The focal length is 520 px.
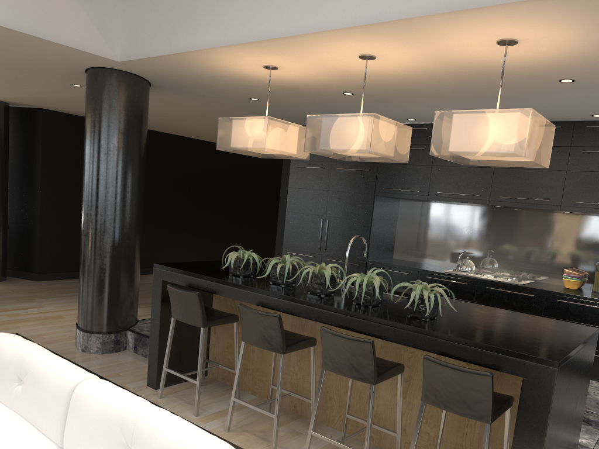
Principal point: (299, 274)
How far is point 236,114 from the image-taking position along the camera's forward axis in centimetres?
682

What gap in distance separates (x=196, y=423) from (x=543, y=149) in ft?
9.74

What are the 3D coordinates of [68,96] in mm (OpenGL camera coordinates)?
(-2956, 2278, -6614)

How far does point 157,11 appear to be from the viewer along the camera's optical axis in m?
4.12

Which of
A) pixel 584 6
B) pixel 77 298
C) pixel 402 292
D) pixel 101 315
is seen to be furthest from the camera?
pixel 77 298

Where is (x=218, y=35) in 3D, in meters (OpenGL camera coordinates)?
(-0.58, 1.72, -3.71)

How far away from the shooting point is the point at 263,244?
12.5 m

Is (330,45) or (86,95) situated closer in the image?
(330,45)

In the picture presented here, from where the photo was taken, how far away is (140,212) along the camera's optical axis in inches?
210

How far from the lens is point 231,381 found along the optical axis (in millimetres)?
4631

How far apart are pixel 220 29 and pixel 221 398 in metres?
2.87

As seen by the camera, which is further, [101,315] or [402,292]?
[101,315]

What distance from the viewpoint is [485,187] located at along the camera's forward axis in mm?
5641

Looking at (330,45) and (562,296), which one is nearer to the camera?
(330,45)

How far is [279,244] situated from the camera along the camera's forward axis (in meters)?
7.53

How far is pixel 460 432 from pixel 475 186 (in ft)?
10.6

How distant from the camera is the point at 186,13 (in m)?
3.91

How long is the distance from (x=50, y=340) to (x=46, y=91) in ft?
10.4

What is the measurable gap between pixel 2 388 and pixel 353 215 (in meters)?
4.78

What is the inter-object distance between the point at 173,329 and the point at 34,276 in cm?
538

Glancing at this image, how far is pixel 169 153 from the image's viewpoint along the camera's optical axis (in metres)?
9.98

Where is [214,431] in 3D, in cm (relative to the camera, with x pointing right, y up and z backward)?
(-61, -114, -373)

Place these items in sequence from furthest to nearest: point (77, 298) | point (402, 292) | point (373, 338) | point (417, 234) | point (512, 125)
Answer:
point (77, 298) > point (417, 234) > point (402, 292) > point (373, 338) > point (512, 125)
